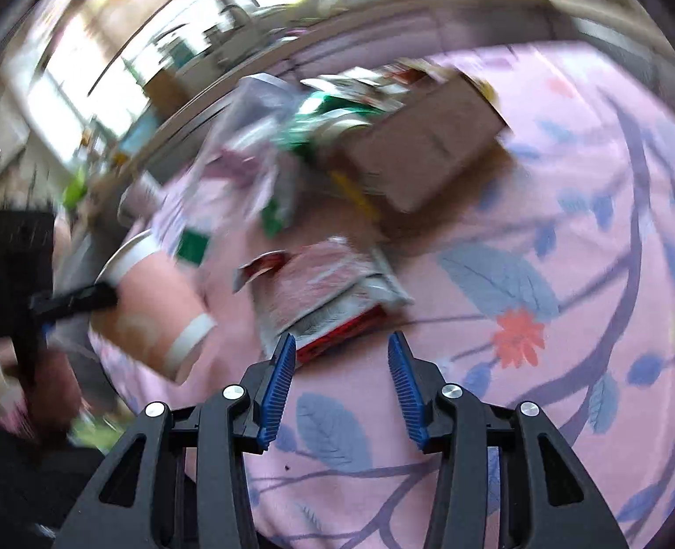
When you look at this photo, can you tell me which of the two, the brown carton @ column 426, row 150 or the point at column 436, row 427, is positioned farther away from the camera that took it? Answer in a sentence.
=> For the brown carton @ column 426, row 150 versus the point at column 436, row 427, the deeper object is the brown carton @ column 426, row 150.
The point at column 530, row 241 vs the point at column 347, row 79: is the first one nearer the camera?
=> yes
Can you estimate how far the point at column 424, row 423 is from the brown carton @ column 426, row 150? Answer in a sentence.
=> The direct distance between the brown carton @ column 426, row 150 and the point at column 424, row 423 works out to 0.138 metres.
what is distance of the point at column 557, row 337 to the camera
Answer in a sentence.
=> The picture puts the point at column 557, row 337 at a depth of 0.091 metres.
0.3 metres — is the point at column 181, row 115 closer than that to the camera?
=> no
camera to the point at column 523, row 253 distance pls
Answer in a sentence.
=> The estimated depth of the point at column 523, row 253 from the camera is 0.118 metres.
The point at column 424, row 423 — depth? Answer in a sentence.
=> The depth of the point at column 424, row 423 is 0.069 metres.
